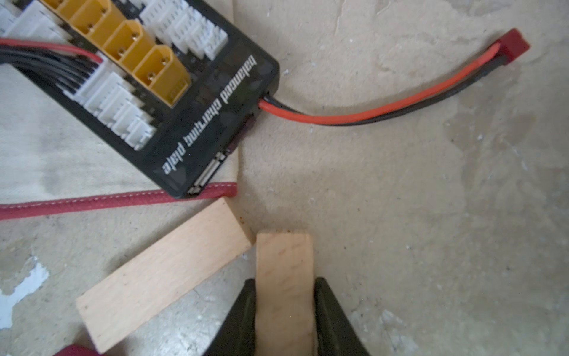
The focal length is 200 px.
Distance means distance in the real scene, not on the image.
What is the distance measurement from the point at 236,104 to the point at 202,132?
17 millimetres

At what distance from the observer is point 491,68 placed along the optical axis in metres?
0.10

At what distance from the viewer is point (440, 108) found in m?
0.11

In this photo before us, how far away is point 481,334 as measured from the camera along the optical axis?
9.6 centimetres

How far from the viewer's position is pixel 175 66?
0.07 meters

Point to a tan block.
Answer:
[284, 262]

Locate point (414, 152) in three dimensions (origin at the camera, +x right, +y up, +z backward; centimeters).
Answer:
(6.8, 1.2, -10.5)

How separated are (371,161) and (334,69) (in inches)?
2.00

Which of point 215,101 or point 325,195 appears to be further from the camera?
point 325,195

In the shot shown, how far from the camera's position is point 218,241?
3.63 inches

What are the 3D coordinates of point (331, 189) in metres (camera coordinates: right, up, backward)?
(0.025, -0.006, -0.103)

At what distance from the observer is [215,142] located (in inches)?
3.17

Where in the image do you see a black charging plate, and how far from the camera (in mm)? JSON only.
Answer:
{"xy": [172, 101], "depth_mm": 83}

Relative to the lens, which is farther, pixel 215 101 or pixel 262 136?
pixel 262 136

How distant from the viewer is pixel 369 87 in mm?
108

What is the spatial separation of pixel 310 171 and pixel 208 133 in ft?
0.17

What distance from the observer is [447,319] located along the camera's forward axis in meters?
0.10

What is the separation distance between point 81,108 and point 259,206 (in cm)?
8.1
